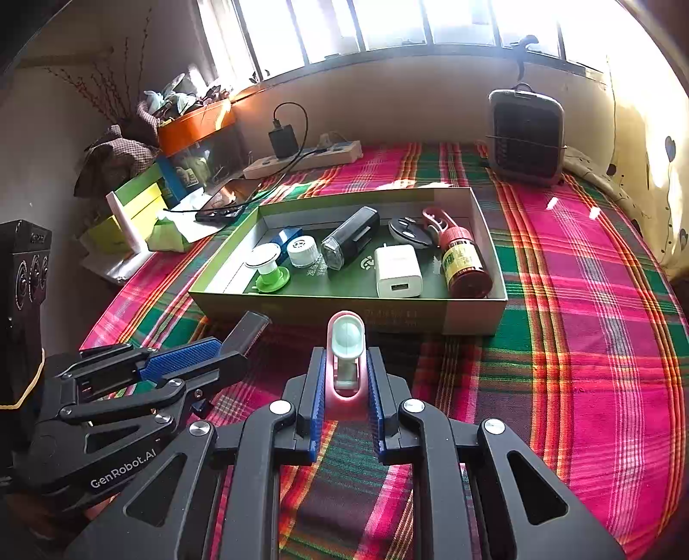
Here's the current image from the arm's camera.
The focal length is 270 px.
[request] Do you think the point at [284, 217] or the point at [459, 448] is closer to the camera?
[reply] The point at [459, 448]
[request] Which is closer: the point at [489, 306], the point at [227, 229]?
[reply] The point at [489, 306]
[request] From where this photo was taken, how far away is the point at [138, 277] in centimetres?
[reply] 35.0 cm
